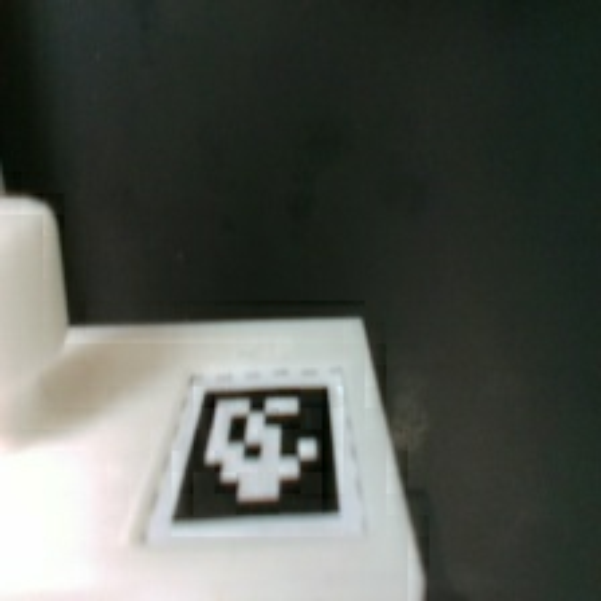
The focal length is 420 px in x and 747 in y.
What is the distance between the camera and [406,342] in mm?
138

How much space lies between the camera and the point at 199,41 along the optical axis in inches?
4.88

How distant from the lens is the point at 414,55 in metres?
0.121

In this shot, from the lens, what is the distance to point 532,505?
14.6 centimetres

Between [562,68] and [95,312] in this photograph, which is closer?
[562,68]

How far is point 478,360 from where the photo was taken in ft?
0.450

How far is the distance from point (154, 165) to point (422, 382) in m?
0.094

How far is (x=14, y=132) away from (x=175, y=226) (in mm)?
52

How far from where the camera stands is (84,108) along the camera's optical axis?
130mm

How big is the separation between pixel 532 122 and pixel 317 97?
62mm

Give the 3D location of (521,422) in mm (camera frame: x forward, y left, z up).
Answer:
(140, -72, -24)

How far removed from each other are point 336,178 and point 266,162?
0.021m

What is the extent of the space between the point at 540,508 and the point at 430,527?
3.7 centimetres

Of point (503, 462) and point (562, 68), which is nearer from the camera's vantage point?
point (562, 68)

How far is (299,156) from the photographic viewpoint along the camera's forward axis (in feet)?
0.421

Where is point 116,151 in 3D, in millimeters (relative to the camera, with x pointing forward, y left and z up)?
(132, 58, 25)

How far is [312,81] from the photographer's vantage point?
0.124 m

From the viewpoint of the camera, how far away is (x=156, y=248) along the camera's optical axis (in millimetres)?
137

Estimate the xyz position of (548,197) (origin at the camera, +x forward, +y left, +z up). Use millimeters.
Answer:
(126, -72, 16)
